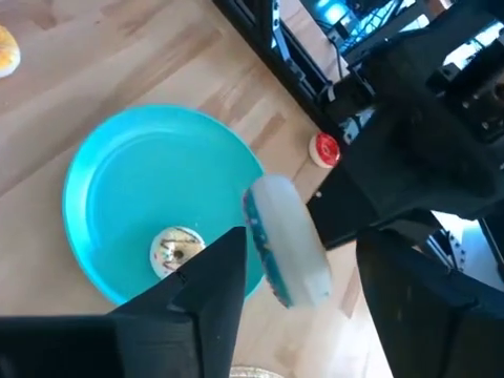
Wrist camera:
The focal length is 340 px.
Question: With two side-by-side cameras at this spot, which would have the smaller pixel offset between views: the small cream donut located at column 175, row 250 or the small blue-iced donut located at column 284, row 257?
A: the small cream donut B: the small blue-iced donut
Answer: A

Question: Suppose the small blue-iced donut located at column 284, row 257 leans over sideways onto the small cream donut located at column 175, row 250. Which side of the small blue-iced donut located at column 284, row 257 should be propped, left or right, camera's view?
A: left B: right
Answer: A

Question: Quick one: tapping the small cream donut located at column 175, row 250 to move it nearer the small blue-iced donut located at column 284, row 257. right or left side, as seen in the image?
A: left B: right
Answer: A

